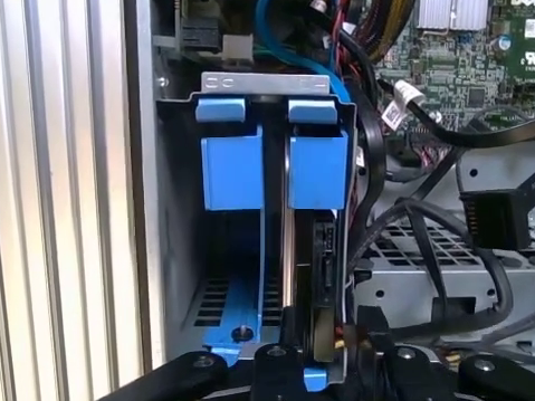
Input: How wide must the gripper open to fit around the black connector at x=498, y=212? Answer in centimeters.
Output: 1.5 centimeters
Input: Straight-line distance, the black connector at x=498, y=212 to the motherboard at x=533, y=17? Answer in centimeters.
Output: 24.0 centimeters
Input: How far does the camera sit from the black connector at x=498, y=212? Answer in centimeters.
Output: 10.4 centimeters
